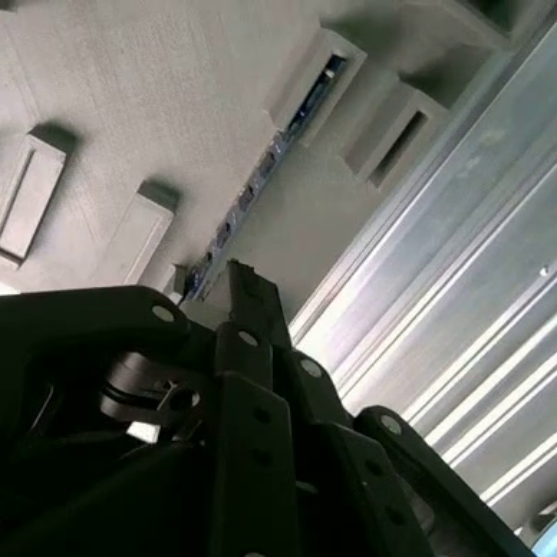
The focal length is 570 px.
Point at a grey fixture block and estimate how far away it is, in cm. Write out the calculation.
Location: (46, 150)
Edge pixels: (1, 260), (54, 128)
Span in the image = √((54 − 1)² + (260 − 128)²) = 142 px
Actual span ≈ 5.9 cm
Distance from the camera = focal length × actual span ÷ span in the image = 570 × 5.9 ÷ 142 = 23.7 cm
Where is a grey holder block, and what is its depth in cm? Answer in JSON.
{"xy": [386, 144], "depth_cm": 19.9}
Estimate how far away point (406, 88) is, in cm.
19.8
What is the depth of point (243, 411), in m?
0.096
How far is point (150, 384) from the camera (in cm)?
11.5
